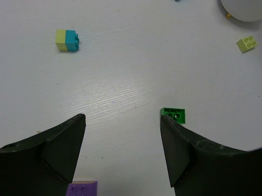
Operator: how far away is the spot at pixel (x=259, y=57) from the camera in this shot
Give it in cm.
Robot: Estimated at 42.6 centimeters.
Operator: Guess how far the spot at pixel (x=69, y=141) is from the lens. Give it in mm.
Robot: I'd say 111 millimeters.
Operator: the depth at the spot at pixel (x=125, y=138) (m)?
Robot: It's 0.332 meters away.
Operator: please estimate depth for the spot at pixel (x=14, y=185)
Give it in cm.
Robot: Somewhere near 6.2 centimeters.
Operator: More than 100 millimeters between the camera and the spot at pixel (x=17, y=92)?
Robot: yes
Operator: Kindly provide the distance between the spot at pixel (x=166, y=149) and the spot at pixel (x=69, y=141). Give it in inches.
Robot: Approximately 2.9 inches.
